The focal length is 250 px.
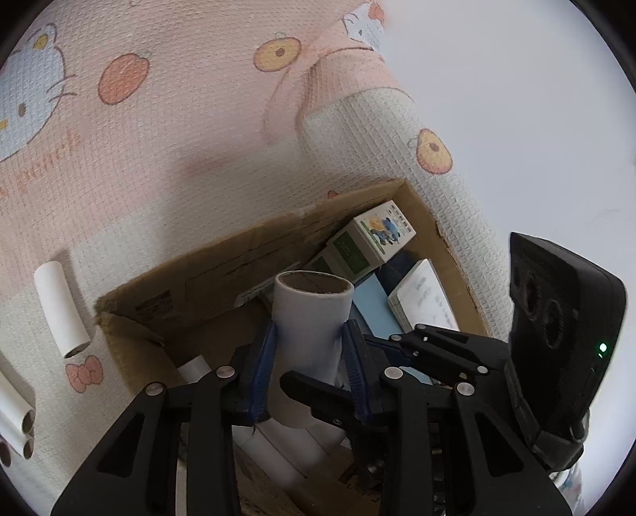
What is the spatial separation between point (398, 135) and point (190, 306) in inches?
10.68

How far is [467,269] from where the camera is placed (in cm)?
24.7

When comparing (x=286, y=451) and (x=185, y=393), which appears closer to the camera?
(x=185, y=393)

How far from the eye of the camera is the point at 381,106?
23.7cm

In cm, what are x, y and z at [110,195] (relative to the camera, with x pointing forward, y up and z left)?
(22.2, 9.1, 26.0)

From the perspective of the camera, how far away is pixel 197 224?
0.294 m

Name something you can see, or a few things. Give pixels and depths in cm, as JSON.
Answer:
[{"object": "crowded cardboard box", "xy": [223, 258], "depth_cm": 12.0}]

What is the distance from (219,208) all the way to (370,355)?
0.300 meters

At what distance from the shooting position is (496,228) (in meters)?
0.239

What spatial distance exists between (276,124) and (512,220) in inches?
14.75

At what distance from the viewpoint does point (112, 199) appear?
8.86 inches

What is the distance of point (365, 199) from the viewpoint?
0.207 metres

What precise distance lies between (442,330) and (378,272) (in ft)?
0.367

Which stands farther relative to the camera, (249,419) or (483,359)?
(483,359)

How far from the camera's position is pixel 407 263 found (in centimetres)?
25.3

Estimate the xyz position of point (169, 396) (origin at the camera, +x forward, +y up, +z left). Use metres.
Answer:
(0.065, -0.045, 0.050)

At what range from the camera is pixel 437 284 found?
24.8cm

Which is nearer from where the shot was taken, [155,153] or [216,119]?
[155,153]
